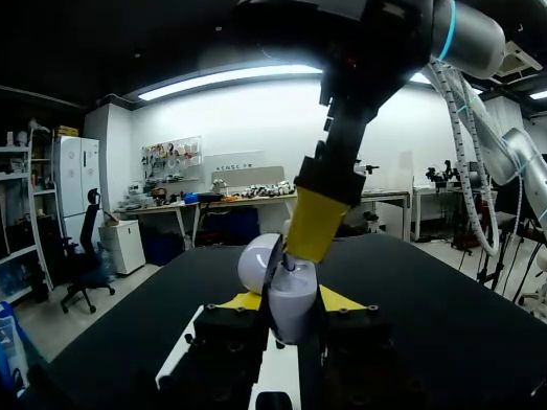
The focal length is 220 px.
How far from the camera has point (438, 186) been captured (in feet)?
7.613

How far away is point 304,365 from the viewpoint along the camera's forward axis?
0.655 feet

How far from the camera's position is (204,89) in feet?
10.136

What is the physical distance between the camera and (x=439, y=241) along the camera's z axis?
7.792 ft

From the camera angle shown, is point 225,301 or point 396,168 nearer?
point 225,301

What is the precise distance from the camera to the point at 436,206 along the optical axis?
284.2 cm

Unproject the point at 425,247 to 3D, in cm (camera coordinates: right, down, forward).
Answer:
(191.8, 55.0, 229.9)

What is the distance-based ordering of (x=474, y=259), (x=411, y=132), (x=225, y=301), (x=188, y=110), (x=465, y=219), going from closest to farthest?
1. (x=225, y=301)
2. (x=474, y=259)
3. (x=465, y=219)
4. (x=411, y=132)
5. (x=188, y=110)

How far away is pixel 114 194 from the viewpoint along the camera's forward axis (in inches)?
111.87

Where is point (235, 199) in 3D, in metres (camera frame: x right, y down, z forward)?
(-0.466, -0.071, 2.706)

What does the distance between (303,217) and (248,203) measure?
253.6cm

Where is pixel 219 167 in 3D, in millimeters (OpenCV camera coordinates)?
(-796, -536, 3121)

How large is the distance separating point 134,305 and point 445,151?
404.1 cm

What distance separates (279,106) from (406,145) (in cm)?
199.7

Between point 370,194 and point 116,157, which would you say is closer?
point 370,194

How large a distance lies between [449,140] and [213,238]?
399.3 centimetres

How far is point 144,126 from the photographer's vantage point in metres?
3.203

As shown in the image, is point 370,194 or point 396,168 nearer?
point 370,194

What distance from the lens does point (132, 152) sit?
10.656 ft

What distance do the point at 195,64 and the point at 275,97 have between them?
135.4 centimetres

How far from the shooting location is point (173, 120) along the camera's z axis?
3.149m

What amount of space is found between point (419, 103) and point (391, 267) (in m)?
3.631

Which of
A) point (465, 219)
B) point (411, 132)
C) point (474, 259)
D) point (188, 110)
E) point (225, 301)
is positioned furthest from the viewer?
point (188, 110)
